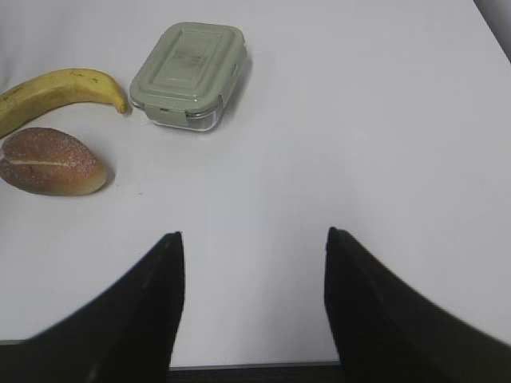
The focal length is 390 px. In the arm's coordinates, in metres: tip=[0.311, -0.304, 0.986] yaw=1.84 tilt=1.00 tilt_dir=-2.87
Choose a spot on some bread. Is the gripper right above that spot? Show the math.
Bread: at (45, 161)
Spot straight below the gripper: (250, 362)
Offset right in the image ≈ -0.191 m
Offset up in the image ≈ 0.172 m
Image right, in the arm's axes = (cos(yaw), sin(yaw)) = (cos(1.84), sin(1.84)) = (-0.266, 0.964)
Image up, in the arm's axes = (-sin(yaw), cos(yaw)) = (-0.964, -0.266)
Move = offset right × image right + offset up × image up = -0.191 × (-0.266, 0.964) + 0.172 × (-0.964, -0.266) = (-0.115, -0.230) m
New position = tip + move = (0.311, -0.304) + (-0.115, -0.230) = (0.196, -0.534) m
Length of the move = √((-0.115)² + (-0.230)²) = 0.257 m
Lined up (within 0.02 m)? 0.257 ≥ 0.02, so no
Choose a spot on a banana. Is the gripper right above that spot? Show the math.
Banana: at (59, 88)
Spot straight below the gripper: (250, 362)
Offset right in the image ≈ -0.222 m
Offset up in the image ≈ 0.299 m
Image right, in the arm's axes = (cos(yaw), sin(yaw)) = (cos(1.84), sin(1.84)) = (-0.266, 0.964)
Image up, in the arm's axes = (-sin(yaw), cos(yaw)) = (-0.964, -0.266)
Move = offset right × image right + offset up × image up = -0.222 × (-0.266, 0.964) + 0.299 × (-0.964, -0.266) = (-0.229, -0.294) m
New position = tip + move = (0.311, -0.304) + (-0.229, -0.294) = (0.082, -0.598) m
Length of the move = √((-0.229)² + (-0.294)²) = 0.373 m
Lined up (within 0.02 m)? 0.373 ≥ 0.02, so no
